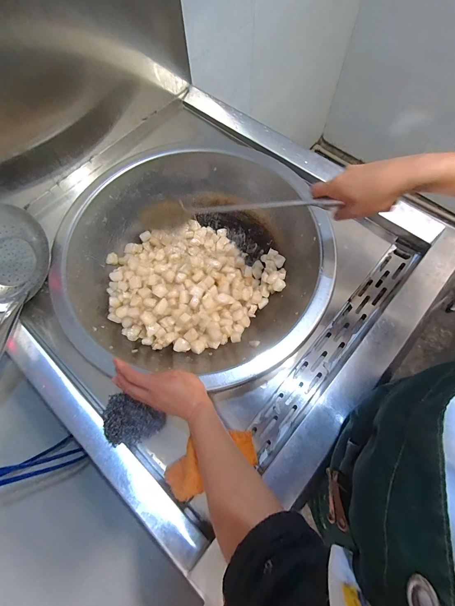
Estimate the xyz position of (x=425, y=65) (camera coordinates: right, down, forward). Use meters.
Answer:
(0.934, -1.120, 1.292)

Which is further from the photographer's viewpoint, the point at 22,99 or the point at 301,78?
the point at 301,78

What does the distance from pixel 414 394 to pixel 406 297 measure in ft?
1.24

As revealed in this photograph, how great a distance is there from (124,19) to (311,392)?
105.2 cm

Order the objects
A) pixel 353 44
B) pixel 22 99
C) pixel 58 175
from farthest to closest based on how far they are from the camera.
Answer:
pixel 353 44 → pixel 22 99 → pixel 58 175

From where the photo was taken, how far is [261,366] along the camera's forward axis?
48.1 cm

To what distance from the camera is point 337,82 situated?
60.30 inches

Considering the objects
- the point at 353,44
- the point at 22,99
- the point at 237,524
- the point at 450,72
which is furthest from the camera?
the point at 353,44

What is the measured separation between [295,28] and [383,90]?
0.56m

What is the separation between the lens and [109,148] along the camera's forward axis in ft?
2.40

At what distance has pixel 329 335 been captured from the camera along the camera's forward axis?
0.57m

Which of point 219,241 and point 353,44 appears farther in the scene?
point 353,44

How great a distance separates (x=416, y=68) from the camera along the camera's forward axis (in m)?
1.32

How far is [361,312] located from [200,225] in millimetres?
458

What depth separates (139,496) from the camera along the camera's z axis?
443 mm

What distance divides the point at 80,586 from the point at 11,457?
0.20 meters

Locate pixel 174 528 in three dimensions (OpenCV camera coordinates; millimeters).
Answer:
(-83, 353, 430)

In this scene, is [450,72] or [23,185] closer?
[23,185]

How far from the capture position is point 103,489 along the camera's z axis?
0.50 meters

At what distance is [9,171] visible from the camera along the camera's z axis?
0.58 meters

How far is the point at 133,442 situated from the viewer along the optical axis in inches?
18.49

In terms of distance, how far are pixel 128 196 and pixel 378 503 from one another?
0.73 meters

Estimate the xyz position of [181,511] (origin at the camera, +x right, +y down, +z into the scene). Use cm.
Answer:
(-7.5, 33.7, 44.4)
